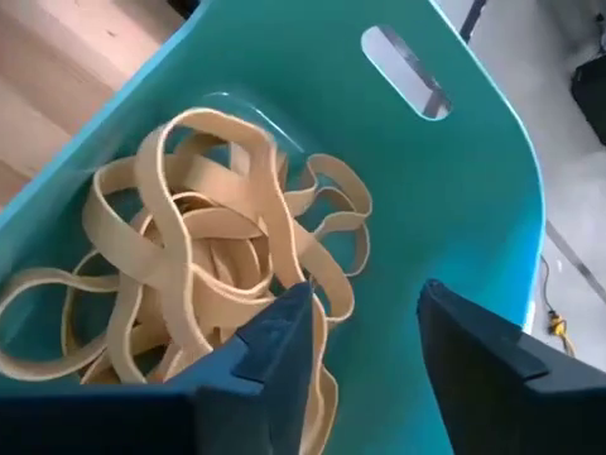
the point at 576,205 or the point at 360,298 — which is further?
the point at 576,205

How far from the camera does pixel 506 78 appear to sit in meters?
2.19

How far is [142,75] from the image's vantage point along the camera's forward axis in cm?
14.5

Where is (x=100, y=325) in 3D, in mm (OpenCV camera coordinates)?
(-90, 44, 189)

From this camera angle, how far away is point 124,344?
0.15 metres

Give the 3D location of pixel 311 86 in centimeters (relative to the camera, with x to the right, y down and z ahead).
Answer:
(0.5, -7.9, 22.9)

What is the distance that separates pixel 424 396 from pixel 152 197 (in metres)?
0.15

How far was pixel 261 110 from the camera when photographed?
0.817 feet

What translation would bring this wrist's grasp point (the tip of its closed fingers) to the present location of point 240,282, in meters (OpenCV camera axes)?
(-0.045, 0.005, 0.070)

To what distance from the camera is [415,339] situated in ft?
0.69

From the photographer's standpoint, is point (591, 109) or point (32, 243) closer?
point (32, 243)

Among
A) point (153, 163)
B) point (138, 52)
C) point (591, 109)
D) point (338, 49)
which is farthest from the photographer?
point (591, 109)

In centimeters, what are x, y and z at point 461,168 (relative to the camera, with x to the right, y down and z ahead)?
(9.0, -3.3, 22.6)

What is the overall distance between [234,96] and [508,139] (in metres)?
0.15

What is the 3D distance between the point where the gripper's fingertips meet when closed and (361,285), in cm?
15.7

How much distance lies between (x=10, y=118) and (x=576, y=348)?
107.24 inches

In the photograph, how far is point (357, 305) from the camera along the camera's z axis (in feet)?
0.84

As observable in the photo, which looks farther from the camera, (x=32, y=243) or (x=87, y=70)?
(x=87, y=70)

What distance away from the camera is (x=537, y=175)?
20.5 cm

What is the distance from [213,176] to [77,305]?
82 mm

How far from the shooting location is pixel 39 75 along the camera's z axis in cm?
19.9

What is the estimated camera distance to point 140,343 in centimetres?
17.2

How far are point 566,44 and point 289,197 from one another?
3362 mm

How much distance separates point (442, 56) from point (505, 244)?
0.330 ft

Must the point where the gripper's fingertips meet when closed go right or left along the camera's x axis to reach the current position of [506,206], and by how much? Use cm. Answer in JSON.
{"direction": "right", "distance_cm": 9.2}

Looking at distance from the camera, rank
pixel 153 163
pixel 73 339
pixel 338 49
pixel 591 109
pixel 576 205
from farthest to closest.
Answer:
pixel 591 109
pixel 576 205
pixel 338 49
pixel 73 339
pixel 153 163

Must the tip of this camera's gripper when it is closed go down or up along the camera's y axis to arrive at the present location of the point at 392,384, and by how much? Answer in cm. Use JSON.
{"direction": "down", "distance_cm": 6.0}
